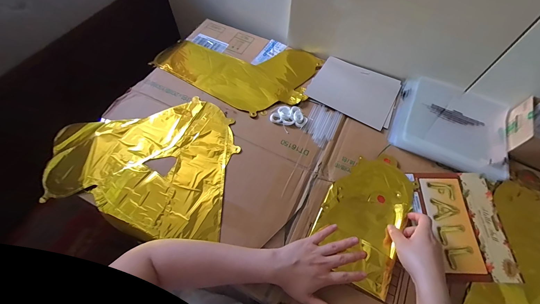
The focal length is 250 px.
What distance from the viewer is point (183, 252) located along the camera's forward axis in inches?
15.28

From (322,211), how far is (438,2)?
19.96 inches

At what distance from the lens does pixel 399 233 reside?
416 mm

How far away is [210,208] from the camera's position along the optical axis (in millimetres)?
477

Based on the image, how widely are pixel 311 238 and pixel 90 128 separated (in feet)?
1.73

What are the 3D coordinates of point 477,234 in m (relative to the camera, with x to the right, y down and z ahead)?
(0.376, 0.150, 0.454)

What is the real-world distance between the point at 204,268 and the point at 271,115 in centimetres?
33.6

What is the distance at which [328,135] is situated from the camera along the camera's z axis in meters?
0.55

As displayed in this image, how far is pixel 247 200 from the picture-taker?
48.7cm

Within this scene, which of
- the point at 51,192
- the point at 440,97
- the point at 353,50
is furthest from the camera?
the point at 353,50

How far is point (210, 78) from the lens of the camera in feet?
2.08

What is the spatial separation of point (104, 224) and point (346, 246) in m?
0.46

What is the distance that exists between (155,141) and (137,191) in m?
0.12

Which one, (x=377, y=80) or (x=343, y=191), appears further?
(x=377, y=80)

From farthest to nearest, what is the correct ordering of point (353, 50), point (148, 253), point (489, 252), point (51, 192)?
point (353, 50) > point (51, 192) > point (489, 252) > point (148, 253)

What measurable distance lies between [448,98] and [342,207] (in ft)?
1.29

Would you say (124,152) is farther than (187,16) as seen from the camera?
No

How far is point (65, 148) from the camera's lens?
21.64 inches

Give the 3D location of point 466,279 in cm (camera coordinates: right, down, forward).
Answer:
(33.1, 21.6, 42.2)

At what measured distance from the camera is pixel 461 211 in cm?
46.9

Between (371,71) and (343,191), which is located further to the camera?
(371,71)

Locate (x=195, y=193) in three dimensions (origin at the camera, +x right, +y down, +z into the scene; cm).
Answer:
(-14.7, 8.2, 49.6)

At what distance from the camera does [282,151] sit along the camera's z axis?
1.754ft
